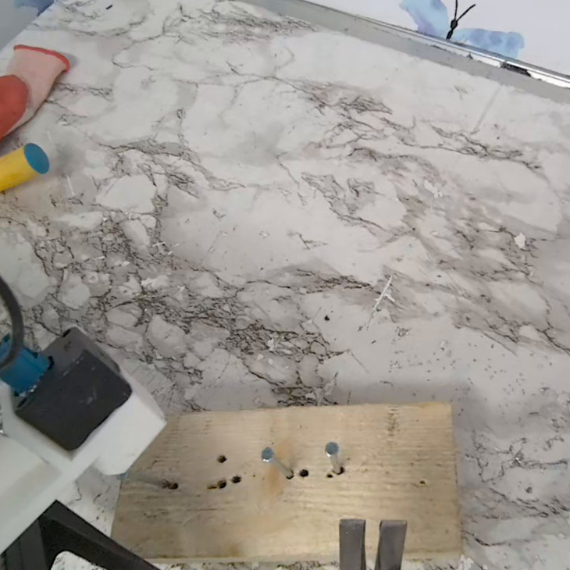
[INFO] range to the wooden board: 299mm
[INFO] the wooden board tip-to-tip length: 196mm
